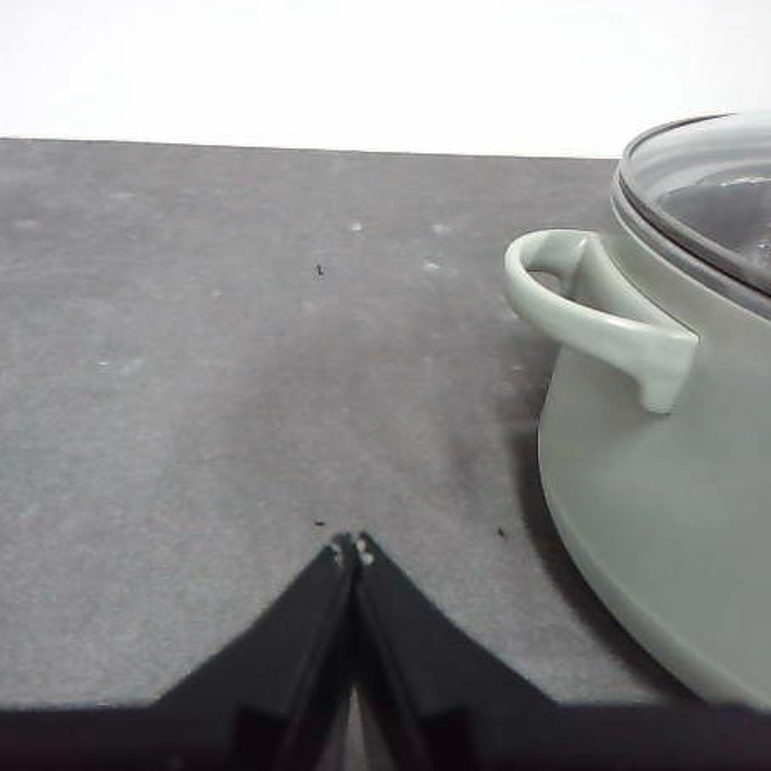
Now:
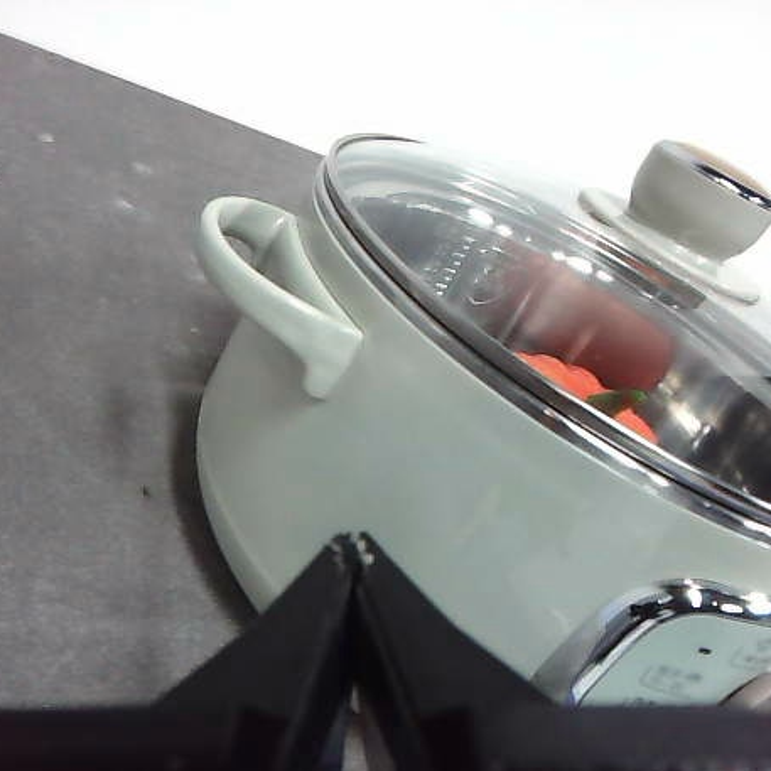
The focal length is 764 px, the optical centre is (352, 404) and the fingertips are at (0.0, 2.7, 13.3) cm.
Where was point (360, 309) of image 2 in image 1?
[689, 311]
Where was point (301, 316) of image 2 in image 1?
[624, 333]
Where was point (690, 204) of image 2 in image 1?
out of view
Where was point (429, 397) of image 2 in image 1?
out of view
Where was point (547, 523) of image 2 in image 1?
out of view
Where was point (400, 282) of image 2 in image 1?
[730, 272]
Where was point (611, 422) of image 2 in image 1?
out of view
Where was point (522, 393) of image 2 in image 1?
out of view
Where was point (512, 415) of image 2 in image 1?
out of view
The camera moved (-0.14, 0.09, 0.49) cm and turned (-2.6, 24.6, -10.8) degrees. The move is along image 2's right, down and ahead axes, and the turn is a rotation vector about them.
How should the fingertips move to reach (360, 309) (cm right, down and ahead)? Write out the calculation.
In image 1: (689, 311)
Lens distortion: small
Without the rotation = (689, 311) rotated by (2.6, -24.6, 10.8) degrees = (357, 315)
Shift in y = 315 - 309 = 6 px, too small to triangulate
Depth ≈ 21.2 cm
Right of the camera = (x - centre x) × depth / focal length = (360 - 352) × 21.2 / 764 = 0.2 cm
Down from the camera = (y - centre y) × depth / focal length = (309 - 404) × 21.2 / 764 = -2.6 cm
Offset = (right, down, depth) - fingertips = (0.2, -2.6, 21.2) - (0.0, 2.7, 13.3) = (0.2, -5.3, 7.9) cm
Would the fingertips close on that exact spot? no
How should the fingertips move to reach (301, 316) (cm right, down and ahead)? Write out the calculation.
In image 1: (624, 333)
Lens distortion: small
Without the rotation = (624, 333) rotated by (2.6, -24.6, 10.8) degrees = (298, 322)
Shift in y = 322 - 316 = 6 px, too small to triangulate
Depth ≈ 20.5 cm
Right of the camera = (x - centre x) × depth / focal length = (301 - 352) × 20.5 / 764 = -1.4 cm
Down from the camera = (y - centre y) × depth / focal length = (316 - 404) × 20.5 / 764 = -2.4 cm
Offset = (right, down, depth) - fingertips = (-1.4, -2.4, 20.5) - (0.0, 2.7, 13.3) = (-1.4, -5.1, 7.2) cm
Would the fingertips close on that exact spot? no
